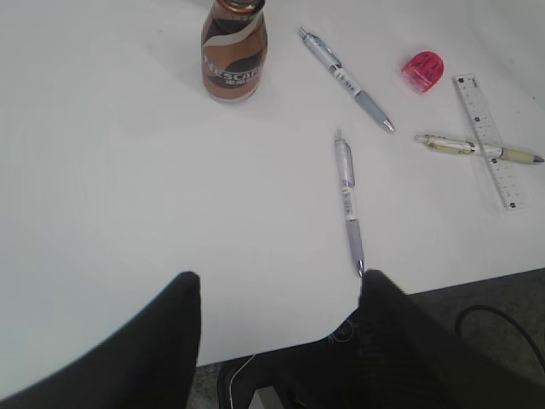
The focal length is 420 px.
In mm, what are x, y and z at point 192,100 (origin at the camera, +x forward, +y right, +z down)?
(419, -81, -90)

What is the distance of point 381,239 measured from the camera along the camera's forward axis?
0.420 m

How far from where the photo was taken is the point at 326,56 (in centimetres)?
44.6

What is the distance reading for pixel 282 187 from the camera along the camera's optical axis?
413 mm

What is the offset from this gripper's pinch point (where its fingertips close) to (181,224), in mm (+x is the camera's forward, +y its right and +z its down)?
(269, -88, 0)

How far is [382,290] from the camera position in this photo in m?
0.104

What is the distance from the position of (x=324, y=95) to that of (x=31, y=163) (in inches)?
11.39

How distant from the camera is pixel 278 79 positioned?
0.439 metres

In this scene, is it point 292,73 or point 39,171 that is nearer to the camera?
point 39,171

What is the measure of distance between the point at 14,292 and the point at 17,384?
0.073 metres

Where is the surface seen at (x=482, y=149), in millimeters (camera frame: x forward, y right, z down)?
(453, 224, -44)

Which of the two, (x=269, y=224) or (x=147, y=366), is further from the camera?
(x=269, y=224)

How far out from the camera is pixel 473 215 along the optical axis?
441mm

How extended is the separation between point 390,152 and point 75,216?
313 millimetres

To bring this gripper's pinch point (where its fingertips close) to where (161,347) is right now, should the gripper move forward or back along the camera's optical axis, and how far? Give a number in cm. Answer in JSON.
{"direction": "back", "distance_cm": 3.6}

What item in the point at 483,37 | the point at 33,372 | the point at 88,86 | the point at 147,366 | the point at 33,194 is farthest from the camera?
the point at 483,37

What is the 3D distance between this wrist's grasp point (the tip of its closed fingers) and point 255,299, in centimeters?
27.5

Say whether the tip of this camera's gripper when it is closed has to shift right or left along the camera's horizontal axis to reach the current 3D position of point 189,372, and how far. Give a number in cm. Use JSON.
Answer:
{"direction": "left", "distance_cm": 2.4}

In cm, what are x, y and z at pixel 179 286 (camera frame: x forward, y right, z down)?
(10.6, -2.4, 2.4)

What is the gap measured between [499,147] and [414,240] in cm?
14.2

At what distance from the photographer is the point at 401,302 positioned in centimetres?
9.7

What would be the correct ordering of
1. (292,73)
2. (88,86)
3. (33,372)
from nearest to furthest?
1. (33,372)
2. (88,86)
3. (292,73)

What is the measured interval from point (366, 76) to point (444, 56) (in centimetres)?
9.8

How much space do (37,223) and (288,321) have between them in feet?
0.786

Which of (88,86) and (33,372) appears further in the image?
(88,86)

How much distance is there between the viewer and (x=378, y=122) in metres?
0.443

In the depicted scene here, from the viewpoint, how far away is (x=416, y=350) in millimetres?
78
